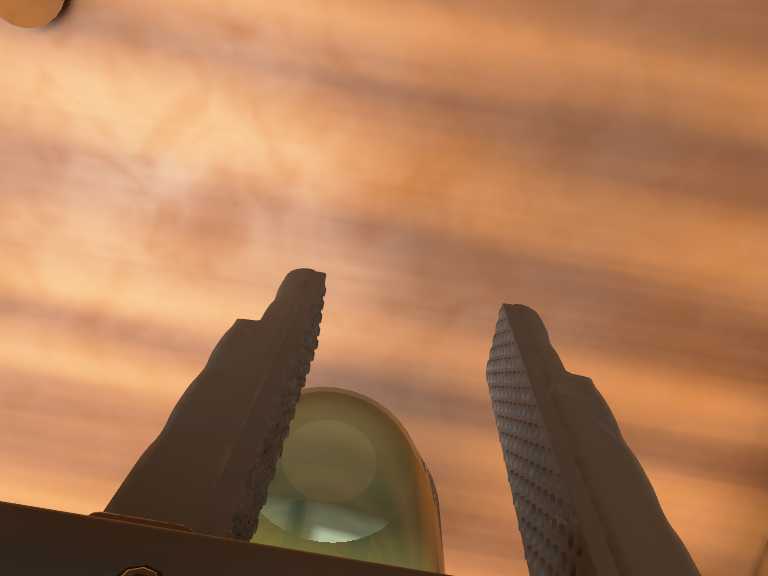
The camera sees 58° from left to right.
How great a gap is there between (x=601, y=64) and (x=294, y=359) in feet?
0.534

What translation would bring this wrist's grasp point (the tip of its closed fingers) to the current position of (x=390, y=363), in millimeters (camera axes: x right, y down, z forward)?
(-4, 20, 74)

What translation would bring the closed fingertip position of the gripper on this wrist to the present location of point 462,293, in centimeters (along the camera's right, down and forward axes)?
(2.4, -0.9, 6.4)

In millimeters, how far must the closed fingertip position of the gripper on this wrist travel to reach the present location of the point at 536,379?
59

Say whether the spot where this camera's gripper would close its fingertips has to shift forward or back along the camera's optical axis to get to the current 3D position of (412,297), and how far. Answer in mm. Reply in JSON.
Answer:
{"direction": "forward", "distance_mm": 65}

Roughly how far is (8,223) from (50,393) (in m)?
0.073

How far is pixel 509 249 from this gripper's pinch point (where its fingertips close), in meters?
0.075

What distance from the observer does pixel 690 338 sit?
0.273m

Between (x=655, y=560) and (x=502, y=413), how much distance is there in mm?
78

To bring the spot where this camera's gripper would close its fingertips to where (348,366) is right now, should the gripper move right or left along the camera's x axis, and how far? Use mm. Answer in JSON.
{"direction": "left", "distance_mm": 21}

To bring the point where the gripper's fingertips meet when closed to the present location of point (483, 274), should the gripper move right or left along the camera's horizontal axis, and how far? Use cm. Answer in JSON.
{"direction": "right", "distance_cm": 3.1}

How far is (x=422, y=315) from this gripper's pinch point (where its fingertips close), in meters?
0.068

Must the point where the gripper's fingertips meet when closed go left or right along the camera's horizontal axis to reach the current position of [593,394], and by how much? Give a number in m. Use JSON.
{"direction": "right", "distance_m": 0.039}

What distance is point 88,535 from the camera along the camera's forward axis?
0.239ft

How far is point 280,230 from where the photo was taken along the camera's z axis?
0.875ft

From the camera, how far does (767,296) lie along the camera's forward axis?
266 millimetres

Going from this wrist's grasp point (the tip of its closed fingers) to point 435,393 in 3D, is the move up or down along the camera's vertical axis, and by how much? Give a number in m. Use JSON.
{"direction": "down", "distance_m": 0.032}

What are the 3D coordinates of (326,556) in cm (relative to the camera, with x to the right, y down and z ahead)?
(-0.6, 2.9, 7.6)

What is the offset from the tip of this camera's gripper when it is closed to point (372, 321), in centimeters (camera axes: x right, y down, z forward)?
(-1.2, 0.2, 6.9)

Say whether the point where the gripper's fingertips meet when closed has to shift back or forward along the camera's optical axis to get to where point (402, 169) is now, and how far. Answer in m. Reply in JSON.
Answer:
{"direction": "forward", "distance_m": 0.049}
